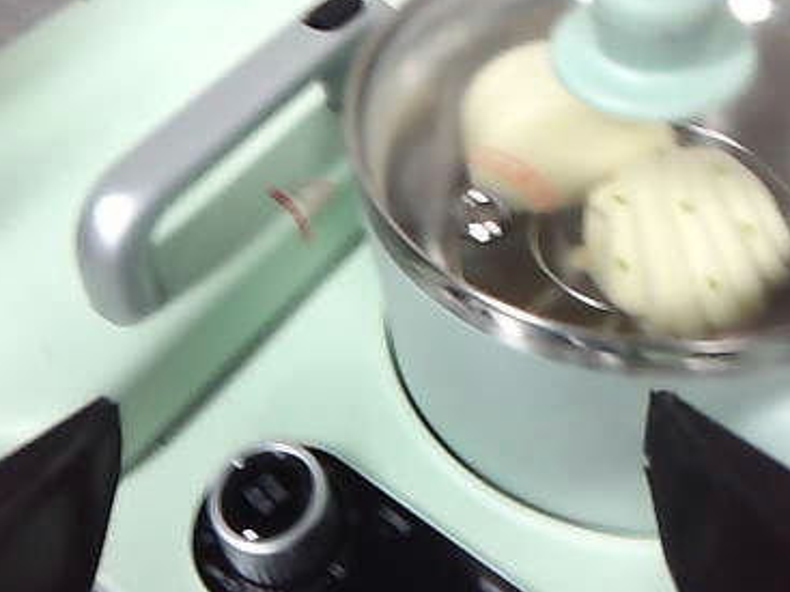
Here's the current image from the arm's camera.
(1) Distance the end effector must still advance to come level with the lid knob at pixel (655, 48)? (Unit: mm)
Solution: Around 118 mm
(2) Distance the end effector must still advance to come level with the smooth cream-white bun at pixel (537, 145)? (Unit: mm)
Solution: Around 169 mm
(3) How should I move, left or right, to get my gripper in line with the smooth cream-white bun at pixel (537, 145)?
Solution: Right
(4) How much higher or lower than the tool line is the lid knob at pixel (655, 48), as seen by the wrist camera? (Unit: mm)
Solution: Up: 22 mm
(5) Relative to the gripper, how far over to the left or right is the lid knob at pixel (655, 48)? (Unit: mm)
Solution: Right: 63 mm
